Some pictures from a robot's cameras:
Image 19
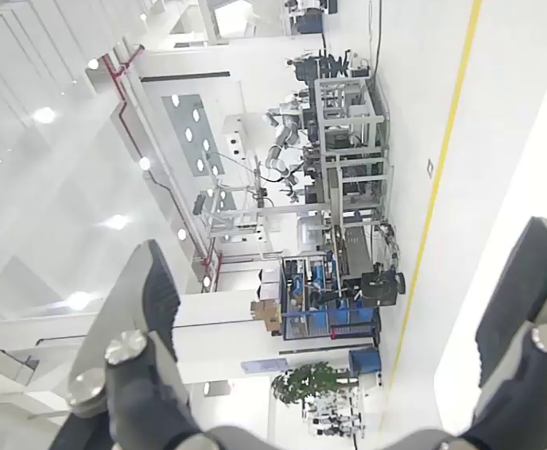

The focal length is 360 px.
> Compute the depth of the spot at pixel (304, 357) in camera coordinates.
17.4 feet
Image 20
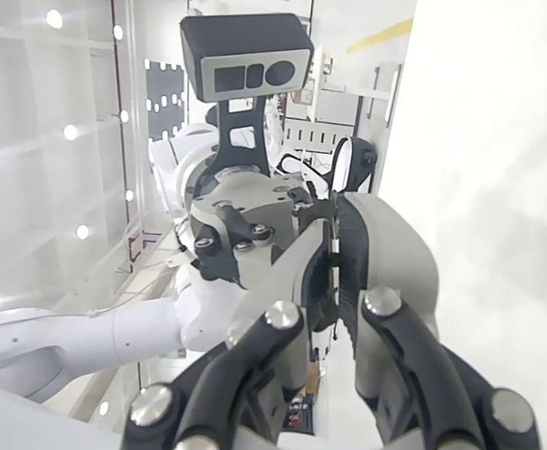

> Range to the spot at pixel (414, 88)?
1.7 feet
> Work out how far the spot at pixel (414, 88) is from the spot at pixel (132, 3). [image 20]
25.0 feet
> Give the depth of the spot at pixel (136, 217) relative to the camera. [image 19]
22.1 feet
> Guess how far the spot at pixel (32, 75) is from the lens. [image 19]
13.9 feet
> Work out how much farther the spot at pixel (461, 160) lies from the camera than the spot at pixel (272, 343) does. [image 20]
0.9 feet
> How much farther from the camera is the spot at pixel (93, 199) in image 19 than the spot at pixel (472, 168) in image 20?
18.7 feet
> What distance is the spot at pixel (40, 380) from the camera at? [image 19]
16.2 feet
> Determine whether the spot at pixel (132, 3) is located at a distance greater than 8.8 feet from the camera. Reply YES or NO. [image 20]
YES
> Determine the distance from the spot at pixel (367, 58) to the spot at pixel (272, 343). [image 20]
13.1 feet
